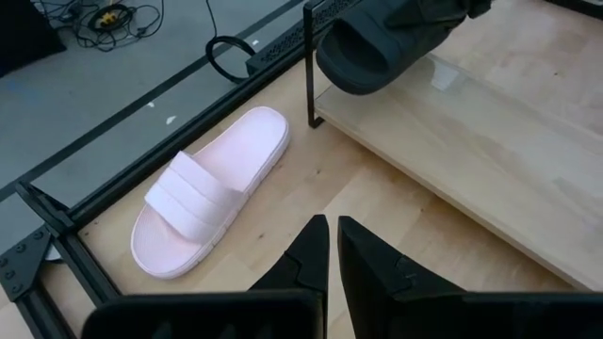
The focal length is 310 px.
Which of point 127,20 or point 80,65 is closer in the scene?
point 80,65

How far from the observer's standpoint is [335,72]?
325 millimetres

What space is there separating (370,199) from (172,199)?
23.3 cm

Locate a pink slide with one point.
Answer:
(209,192)

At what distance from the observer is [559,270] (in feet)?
0.96

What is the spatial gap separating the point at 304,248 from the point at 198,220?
275mm

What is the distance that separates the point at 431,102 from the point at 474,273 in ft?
0.71

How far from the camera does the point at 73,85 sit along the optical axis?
5.751 feet

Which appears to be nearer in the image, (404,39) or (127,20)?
(404,39)

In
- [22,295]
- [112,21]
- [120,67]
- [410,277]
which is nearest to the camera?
[410,277]

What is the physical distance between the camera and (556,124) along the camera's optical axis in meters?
0.38

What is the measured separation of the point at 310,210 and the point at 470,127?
0.23m

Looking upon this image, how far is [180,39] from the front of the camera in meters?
1.93

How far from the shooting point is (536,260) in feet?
1.00

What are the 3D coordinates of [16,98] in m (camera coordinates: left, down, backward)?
(1.630, -0.422, -1.710)

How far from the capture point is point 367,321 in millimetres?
74

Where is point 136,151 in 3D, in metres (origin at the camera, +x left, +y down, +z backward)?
(0.822, -0.106, -1.482)

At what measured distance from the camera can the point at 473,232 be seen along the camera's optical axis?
35.8cm
